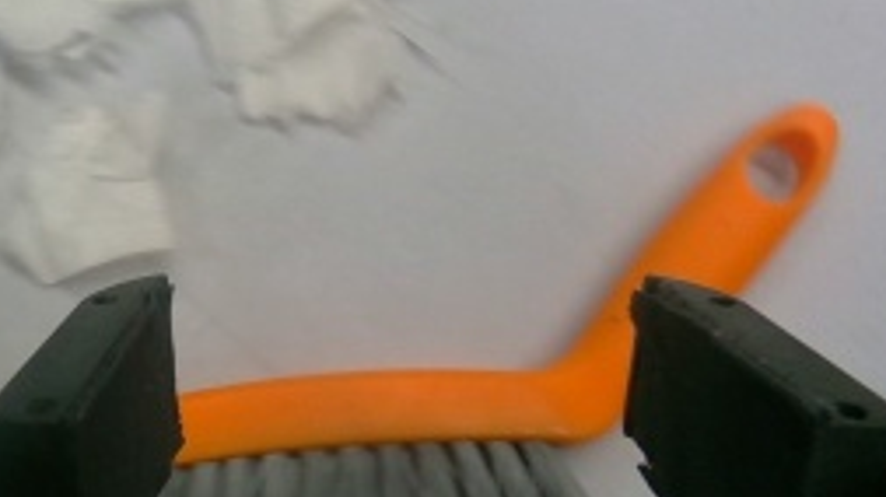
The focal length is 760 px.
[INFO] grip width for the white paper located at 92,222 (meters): 0.034
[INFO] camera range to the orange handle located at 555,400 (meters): 0.167
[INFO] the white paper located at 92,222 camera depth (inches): 7.2
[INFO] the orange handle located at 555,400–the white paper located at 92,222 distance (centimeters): 11.5
